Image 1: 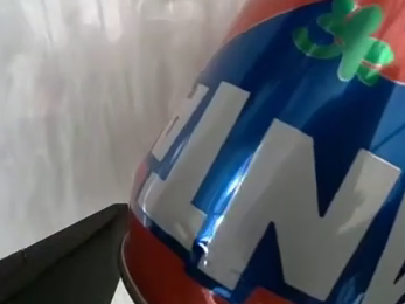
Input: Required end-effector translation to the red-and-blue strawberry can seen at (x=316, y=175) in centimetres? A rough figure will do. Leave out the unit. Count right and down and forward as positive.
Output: [1, -3, -4]
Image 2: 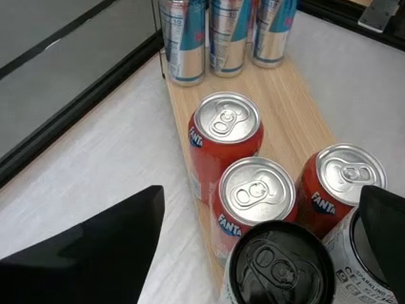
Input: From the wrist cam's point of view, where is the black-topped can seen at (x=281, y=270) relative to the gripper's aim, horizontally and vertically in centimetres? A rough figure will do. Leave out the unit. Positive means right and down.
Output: [2, 6]
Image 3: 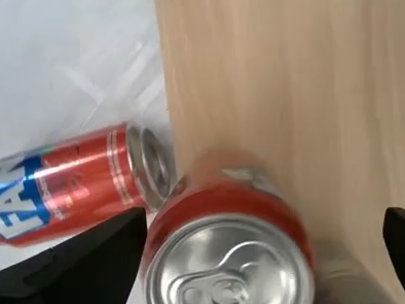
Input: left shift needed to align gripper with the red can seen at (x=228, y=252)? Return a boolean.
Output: true
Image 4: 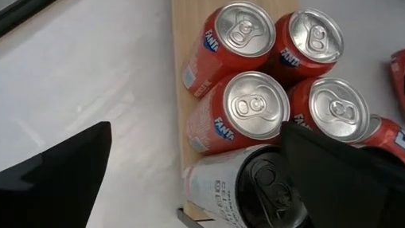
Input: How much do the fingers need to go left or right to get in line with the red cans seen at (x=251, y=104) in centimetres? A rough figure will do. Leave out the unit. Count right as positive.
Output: 5
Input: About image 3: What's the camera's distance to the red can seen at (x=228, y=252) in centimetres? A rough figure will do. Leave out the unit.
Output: 11
